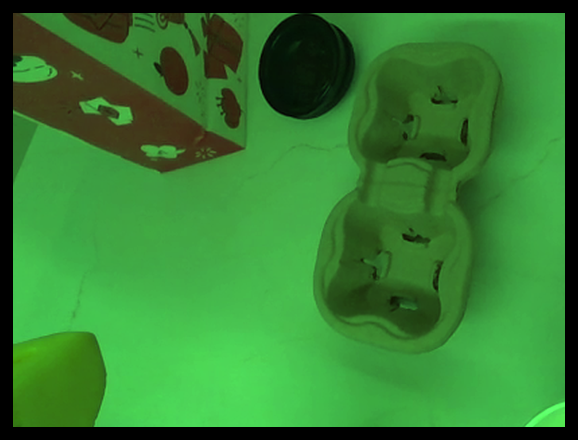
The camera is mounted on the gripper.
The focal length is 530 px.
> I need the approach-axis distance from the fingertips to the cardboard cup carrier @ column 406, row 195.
24.2 cm
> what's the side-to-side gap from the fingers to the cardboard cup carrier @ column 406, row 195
3.0 cm to the right
